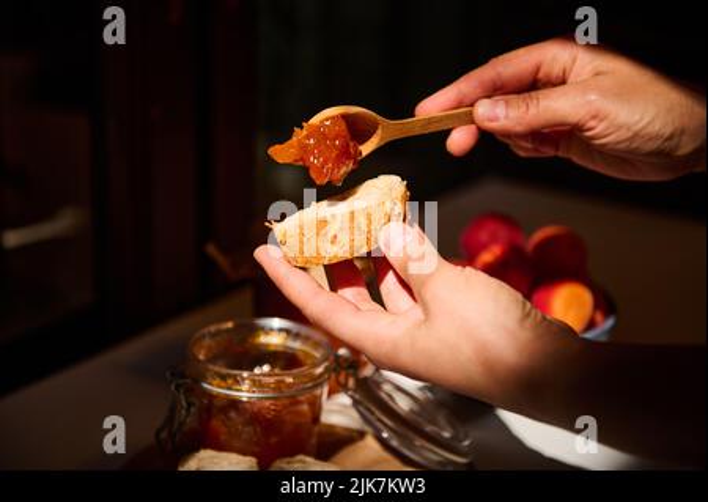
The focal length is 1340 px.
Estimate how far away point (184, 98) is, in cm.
109.6
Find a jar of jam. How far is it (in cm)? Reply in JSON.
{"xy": [291, 394], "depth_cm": 81.1}
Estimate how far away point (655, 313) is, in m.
1.171
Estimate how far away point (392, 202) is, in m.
0.809
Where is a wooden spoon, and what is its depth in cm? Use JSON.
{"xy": [392, 129], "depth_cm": 78.7}
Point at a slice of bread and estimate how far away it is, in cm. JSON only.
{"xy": [342, 222], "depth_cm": 80.0}
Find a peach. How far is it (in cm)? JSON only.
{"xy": [490, 233], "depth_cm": 109.4}
